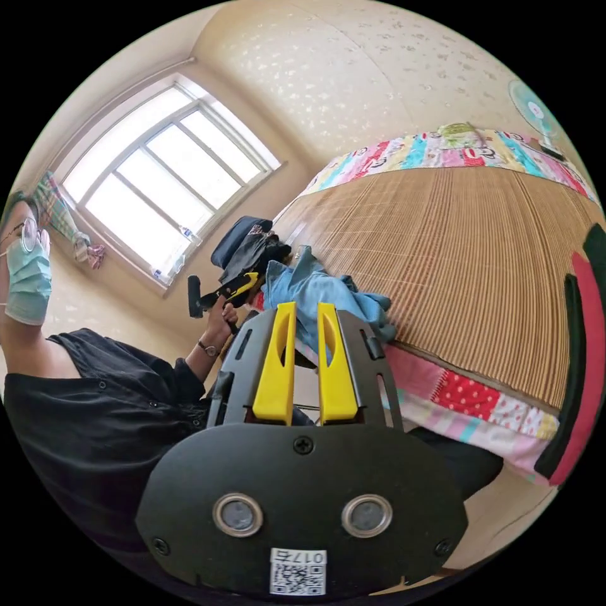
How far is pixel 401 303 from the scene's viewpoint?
0.39 m

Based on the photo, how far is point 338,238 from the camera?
697 millimetres

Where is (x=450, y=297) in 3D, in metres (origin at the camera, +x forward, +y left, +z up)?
(0.318, -0.340, 0.033)

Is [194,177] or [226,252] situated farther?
[194,177]

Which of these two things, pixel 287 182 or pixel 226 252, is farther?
pixel 287 182

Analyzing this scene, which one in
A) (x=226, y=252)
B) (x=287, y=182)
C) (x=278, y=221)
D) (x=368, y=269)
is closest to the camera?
(x=368, y=269)

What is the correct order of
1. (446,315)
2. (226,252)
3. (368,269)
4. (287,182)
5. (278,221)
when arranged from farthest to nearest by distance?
(287,182) > (278,221) > (226,252) > (368,269) > (446,315)

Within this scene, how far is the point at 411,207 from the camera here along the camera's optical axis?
1.734ft

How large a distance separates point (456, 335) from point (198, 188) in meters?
2.47

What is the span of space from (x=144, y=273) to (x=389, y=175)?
7.450 feet

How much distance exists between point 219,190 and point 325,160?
1362 mm

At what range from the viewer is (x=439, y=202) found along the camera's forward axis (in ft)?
1.49

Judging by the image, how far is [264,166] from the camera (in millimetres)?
1827

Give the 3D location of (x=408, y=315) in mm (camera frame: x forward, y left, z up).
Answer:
(367, -250, -7)

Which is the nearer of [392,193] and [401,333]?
[401,333]

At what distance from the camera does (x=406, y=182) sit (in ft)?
2.05

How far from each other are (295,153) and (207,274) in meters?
1.96

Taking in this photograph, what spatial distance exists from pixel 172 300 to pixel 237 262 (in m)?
1.36

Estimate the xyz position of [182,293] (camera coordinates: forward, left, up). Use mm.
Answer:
(1708, 1321, 204)

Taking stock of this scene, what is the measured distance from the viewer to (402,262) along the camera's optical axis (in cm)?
44.6

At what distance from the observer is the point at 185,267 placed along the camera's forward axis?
1.67 m

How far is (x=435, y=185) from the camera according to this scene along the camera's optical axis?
0.50 m

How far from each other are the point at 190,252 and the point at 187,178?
3.034 ft
